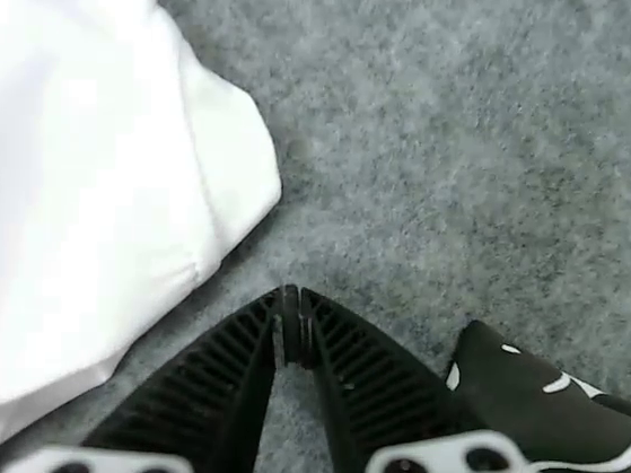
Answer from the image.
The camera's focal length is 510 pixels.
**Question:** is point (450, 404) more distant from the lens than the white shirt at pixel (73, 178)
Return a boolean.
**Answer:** false

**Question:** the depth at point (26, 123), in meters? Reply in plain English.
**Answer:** From the viewpoint of this photo, point (26, 123) is 0.133m away.

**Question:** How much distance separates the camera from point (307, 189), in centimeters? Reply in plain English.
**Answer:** Along the camera's viewing axis, point (307, 189) is 15.6cm out.

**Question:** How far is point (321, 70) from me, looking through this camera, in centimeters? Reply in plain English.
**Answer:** Seen from the camera, point (321, 70) lies at a depth of 15.4cm.

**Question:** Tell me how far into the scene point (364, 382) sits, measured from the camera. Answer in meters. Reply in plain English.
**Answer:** Looking through the camera, point (364, 382) is about 0.097m away.

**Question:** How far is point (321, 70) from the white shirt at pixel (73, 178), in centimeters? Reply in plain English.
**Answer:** The white shirt at pixel (73, 178) lies at a distance from point (321, 70) of about 7.6cm.

